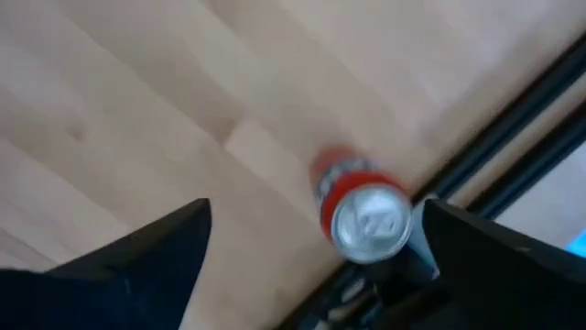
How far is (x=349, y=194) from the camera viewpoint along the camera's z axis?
7.80 inches

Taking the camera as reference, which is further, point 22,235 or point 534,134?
point 22,235

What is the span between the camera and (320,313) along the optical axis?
13.45 inches

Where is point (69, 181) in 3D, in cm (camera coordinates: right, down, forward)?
(-24.4, 1.6, 32.1)

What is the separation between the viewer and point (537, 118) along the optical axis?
0.30 m

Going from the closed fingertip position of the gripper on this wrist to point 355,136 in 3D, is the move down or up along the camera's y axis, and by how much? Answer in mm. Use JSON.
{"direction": "up", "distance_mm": 49}

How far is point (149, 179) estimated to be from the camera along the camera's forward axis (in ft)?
1.05

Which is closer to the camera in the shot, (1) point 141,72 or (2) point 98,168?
(1) point 141,72

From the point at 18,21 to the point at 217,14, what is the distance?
0.621 ft

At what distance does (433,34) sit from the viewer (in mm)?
288

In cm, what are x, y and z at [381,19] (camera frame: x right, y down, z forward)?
(8.4, -14.0, 28.5)

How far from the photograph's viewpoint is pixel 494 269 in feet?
0.25

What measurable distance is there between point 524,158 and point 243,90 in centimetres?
30.0

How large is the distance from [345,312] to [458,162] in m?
0.21

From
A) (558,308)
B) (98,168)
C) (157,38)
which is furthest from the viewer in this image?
(98,168)

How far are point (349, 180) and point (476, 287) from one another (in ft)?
0.42

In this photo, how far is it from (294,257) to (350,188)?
173 millimetres

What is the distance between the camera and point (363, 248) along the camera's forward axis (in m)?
0.20

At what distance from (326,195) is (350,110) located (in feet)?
0.40

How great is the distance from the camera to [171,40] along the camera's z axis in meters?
0.29

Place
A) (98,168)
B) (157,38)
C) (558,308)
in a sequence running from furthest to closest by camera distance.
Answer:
1. (98,168)
2. (157,38)
3. (558,308)

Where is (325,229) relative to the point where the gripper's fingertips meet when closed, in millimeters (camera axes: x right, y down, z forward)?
(12, 27, 104)

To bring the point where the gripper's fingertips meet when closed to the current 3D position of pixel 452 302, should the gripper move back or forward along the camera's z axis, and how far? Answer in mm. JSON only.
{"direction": "forward", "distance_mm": 93}

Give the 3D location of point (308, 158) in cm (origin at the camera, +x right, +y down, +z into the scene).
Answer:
(1.5, -0.8, 31.6)

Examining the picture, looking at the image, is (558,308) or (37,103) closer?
(558,308)

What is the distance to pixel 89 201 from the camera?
12.85 inches

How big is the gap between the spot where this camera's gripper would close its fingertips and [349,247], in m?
0.11
